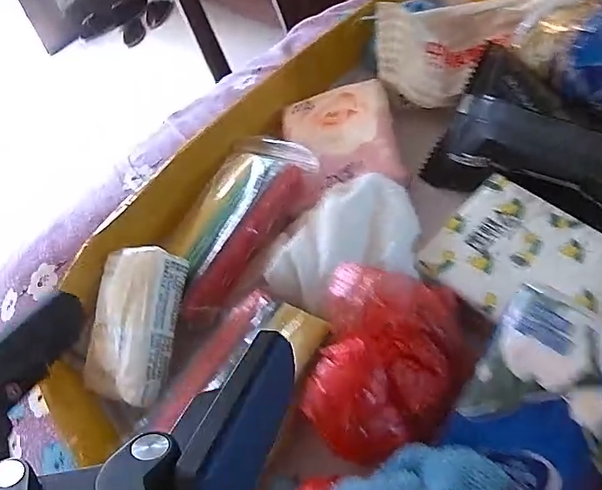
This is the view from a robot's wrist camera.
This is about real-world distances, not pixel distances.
Input: So how far is the spot at pixel (574, 444) from the spot at pixel (279, 47)?
Output: 31.5 cm
Input: Tell me the distance from the camera to the spot at pixel (322, 331).
Output: 19.1 cm
Input: Is the spot at pixel (574, 444) nearer the camera than the spot at pixel (279, 47), or is it the reverse?
Output: the spot at pixel (574, 444)
Input: Could you estimate how far the spot at pixel (170, 370) is from the camera?
Output: 20.9 cm
